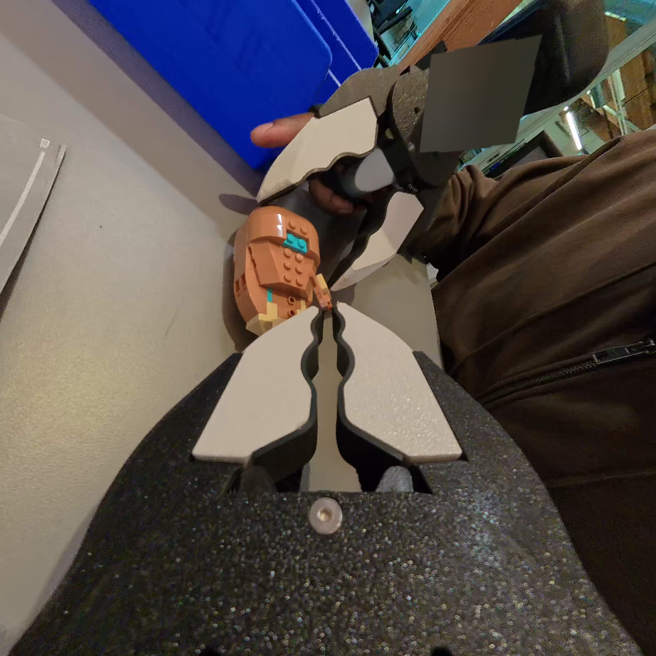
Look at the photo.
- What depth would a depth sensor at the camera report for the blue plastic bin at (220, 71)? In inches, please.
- Roughly 7.5 in.
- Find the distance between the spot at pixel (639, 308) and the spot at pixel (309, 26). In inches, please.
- Roughly 12.7 in.
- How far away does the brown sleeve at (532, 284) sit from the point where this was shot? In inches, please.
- Roughly 12.1 in.
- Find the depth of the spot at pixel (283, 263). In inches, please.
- Roughly 6.1 in.
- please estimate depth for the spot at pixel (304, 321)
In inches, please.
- Roughly 4.4 in.
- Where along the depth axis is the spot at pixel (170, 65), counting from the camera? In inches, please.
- Roughly 7.8 in.
